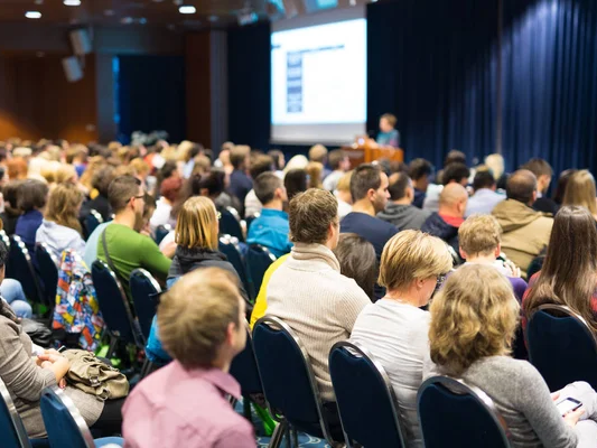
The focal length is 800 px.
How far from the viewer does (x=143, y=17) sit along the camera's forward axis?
16985 millimetres

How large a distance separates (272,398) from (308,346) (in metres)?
0.29

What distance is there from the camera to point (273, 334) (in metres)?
3.12

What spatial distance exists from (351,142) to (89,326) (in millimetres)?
10394

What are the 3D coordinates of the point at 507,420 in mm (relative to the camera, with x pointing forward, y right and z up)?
(2367, 617, -579)

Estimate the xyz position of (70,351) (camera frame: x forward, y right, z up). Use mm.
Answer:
(3274, -938, -522)

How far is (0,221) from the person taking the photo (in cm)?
409

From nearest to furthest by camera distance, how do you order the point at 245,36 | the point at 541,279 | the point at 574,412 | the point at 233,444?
the point at 233,444, the point at 574,412, the point at 541,279, the point at 245,36

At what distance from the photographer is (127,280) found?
507 cm

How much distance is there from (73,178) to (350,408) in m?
6.31

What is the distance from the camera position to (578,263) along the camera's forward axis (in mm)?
3463

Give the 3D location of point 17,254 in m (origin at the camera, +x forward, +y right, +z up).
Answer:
(5.78, -2.04, -0.22)

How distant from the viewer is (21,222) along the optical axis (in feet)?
20.3

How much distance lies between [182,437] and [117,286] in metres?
2.94

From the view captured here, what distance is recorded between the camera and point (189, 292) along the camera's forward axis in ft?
5.91

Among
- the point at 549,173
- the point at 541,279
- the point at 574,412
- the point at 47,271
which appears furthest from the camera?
the point at 549,173

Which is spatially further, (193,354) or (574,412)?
(574,412)

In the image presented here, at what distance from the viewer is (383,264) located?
296 cm

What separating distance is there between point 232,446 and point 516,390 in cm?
99

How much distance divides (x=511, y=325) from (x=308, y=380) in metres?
0.99

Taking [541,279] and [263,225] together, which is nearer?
[541,279]

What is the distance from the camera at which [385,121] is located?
12686 millimetres
